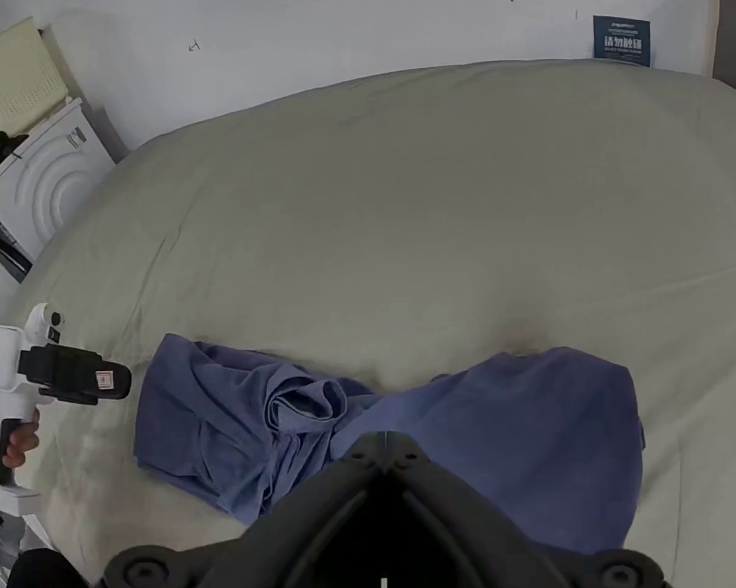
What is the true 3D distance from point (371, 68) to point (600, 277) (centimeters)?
The distance from point (371, 68) to point (600, 277) is 88.5 cm.
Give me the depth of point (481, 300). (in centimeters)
The z-distance from the camera to point (481, 300) is 28.8 cm.
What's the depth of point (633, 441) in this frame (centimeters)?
From the lens, point (633, 441) is about 13.9 cm away.
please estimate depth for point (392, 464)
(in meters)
Measured from the camera, point (392, 464) is 0.083 m away.
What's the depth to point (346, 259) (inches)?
From where the picture was taken, point (346, 259) is about 14.4 in away.
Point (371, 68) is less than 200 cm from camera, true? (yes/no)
Yes
